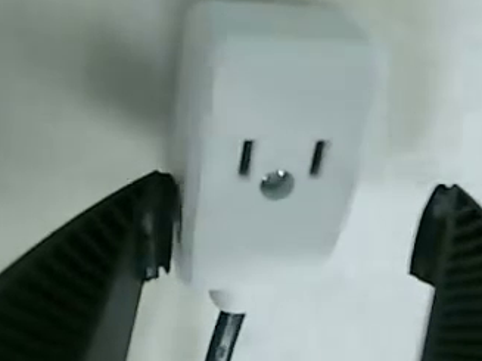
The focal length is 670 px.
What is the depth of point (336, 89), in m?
0.111
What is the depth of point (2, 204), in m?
0.147
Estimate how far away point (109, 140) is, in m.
0.137
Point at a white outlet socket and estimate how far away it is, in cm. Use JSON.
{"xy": [274, 143], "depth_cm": 11.3}
